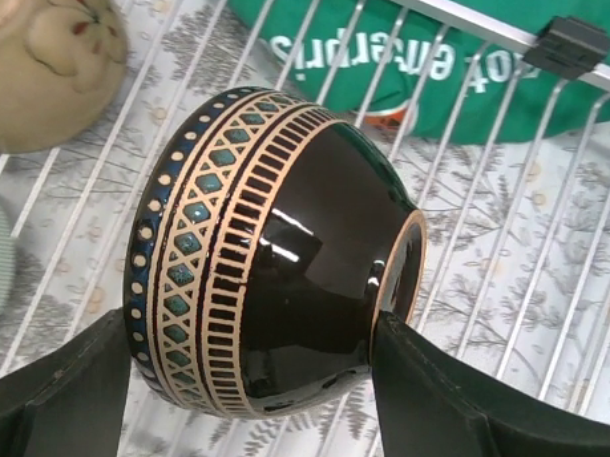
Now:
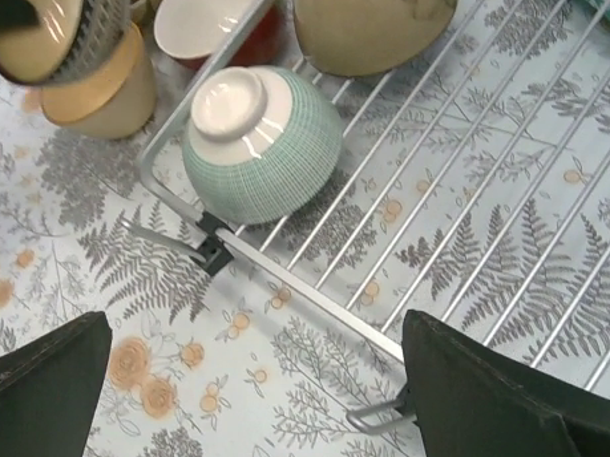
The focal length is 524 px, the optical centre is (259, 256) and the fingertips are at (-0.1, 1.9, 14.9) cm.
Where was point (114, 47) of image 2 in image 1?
out of view
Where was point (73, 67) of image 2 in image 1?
out of view
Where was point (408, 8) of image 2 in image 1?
[66, 82]
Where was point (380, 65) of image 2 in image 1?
[45, 140]
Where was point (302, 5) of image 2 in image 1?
out of view
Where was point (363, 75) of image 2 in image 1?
[24, 150]
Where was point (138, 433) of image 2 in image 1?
out of view
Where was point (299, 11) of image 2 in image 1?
out of view
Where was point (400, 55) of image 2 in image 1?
[68, 129]
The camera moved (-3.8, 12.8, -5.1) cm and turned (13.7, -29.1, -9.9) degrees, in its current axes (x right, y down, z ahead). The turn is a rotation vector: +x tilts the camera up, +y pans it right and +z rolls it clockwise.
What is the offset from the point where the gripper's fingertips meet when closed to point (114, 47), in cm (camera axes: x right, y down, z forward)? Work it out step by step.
Same point in image 1: out of view, so can't triangulate
Depth ≈ 32.3 cm
Right of the camera = (x - centre x) · depth / focal length = (114 - 259) · 32.3 / 524 = -8.9 cm
Down from the camera = (y - centre y) · depth / focal length = (47 - 256) · 32.3 / 524 = -12.9 cm
Offset = (right, down, depth) - fingertips = (-8.9, -12.9, 32.3) - (-0.1, 1.9, 14.9) = (-8.8, -14.8, 17.4) cm
Between the fingers? no
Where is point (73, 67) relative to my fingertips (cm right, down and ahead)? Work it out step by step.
Same point in image 1: out of view, so can't triangulate
Depth ≈ 31.2 cm
Right of the camera ≈ -11.2 cm
Down from the camera ≈ -11.4 cm
Offset = (right, down, depth) - fingertips = (-11.2, -11.4, 31.2) - (-0.1, 1.9, 14.9) = (-11.1, -13.3, 16.3) cm
Between the fingers? no
